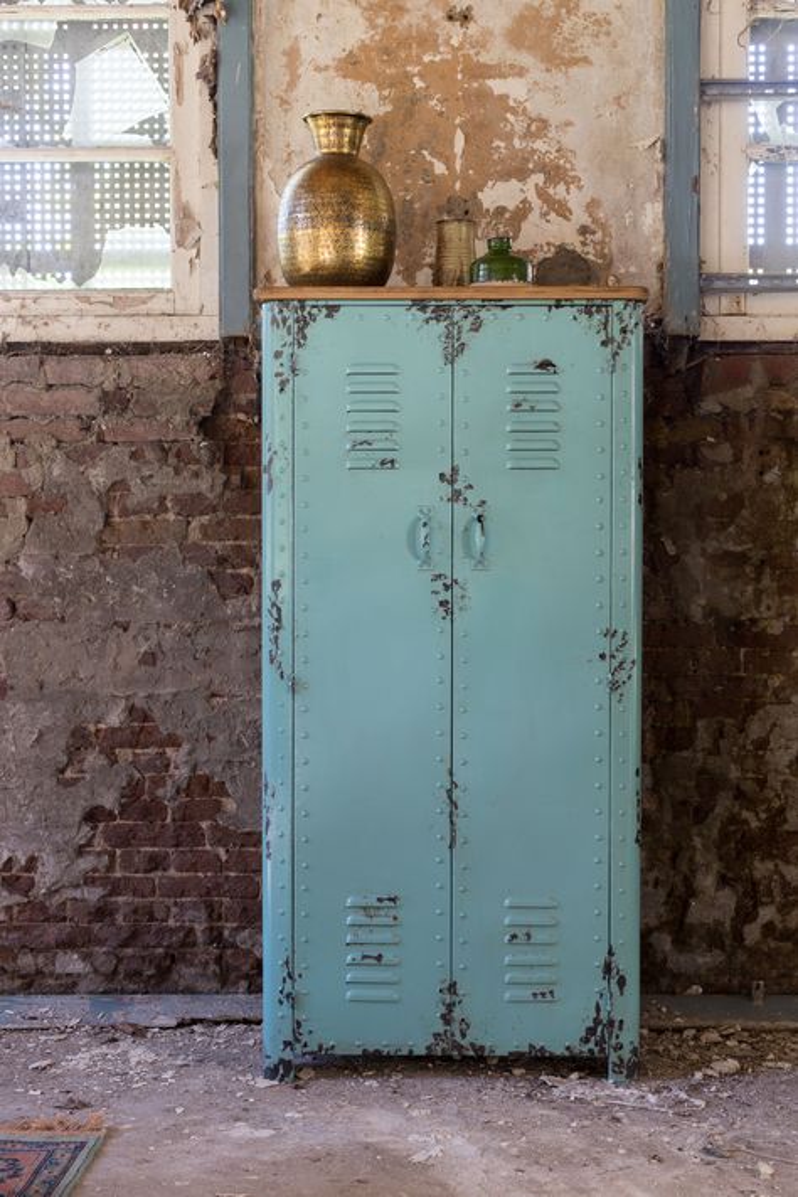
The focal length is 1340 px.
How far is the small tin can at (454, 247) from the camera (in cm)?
354.1
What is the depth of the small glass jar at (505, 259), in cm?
344.9
